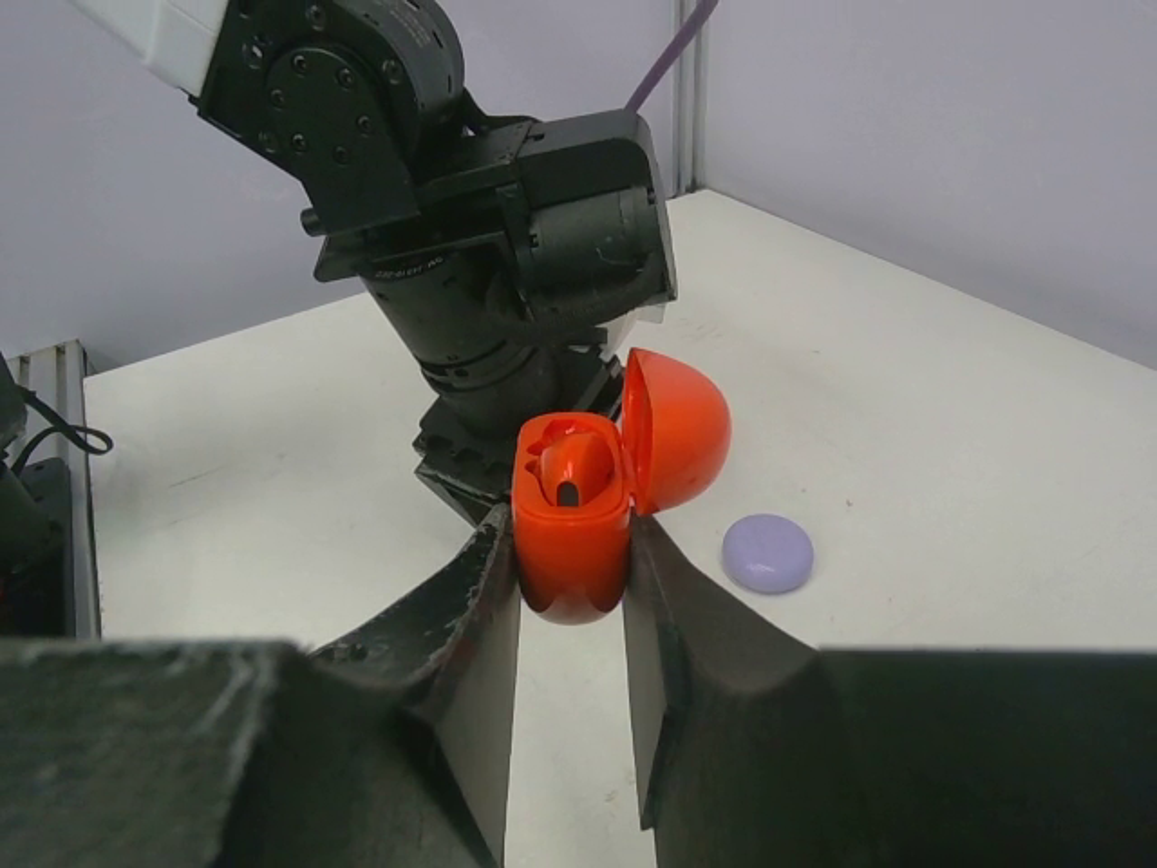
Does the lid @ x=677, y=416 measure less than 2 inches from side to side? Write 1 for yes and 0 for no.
1
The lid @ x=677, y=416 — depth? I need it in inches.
Around 4.5 inches.
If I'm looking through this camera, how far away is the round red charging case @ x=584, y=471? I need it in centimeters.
Roughly 11.8 centimeters from the viewpoint.
